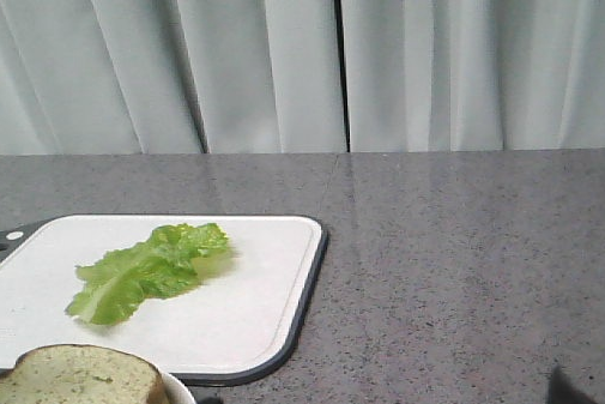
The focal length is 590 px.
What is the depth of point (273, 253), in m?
0.562
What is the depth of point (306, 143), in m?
0.776
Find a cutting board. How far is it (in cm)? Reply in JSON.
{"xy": [227, 332], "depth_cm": 46.8}
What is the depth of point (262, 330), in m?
0.467
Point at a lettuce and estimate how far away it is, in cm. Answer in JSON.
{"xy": [155, 269], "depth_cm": 52.5}
